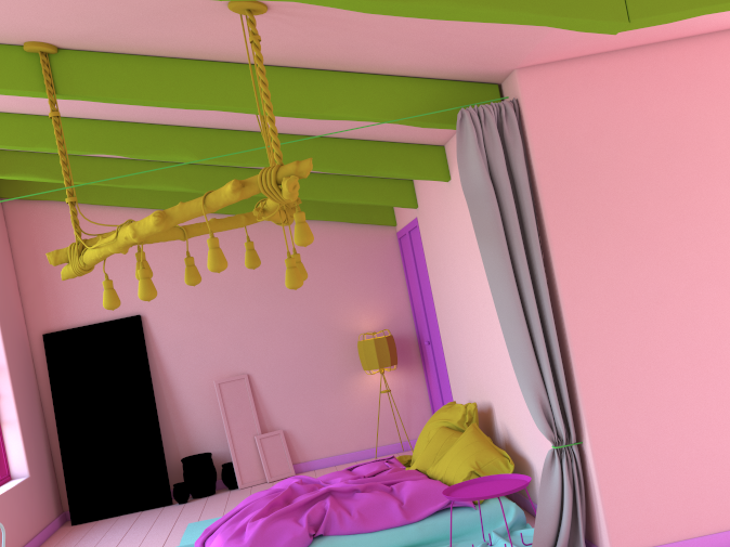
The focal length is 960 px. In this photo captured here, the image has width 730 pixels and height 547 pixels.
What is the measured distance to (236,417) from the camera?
1107 cm

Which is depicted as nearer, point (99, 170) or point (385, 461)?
point (385, 461)

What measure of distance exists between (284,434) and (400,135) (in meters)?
4.91

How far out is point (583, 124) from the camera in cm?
556

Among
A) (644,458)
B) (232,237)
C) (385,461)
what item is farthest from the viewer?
(232,237)

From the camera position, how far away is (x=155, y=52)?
5625 mm

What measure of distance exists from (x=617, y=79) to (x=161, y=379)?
23.5 ft

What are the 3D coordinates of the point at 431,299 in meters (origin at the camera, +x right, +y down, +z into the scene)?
(0.68, 0.27, 9.89)

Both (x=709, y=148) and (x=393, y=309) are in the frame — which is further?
(x=393, y=309)

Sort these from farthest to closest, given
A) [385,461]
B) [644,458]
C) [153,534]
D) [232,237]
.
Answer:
1. [232,237]
2. [153,534]
3. [385,461]
4. [644,458]

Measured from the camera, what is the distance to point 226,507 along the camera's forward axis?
9.91 metres

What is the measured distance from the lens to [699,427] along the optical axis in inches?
218

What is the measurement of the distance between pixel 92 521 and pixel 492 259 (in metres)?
6.89

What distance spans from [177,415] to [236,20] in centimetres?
707

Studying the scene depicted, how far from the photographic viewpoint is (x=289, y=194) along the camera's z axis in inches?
180

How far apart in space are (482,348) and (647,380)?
2.45 metres

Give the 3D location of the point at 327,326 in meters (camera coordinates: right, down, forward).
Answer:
(-0.45, 0.63, 11.39)

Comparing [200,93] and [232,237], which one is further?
[232,237]

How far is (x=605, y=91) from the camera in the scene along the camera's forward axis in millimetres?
5586

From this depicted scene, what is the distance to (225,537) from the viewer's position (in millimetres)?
7140

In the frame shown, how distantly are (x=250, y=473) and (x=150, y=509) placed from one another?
1202 millimetres

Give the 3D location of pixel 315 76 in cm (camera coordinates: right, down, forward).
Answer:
(-30, -117, 577)

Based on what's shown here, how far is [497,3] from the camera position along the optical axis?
3.81 metres
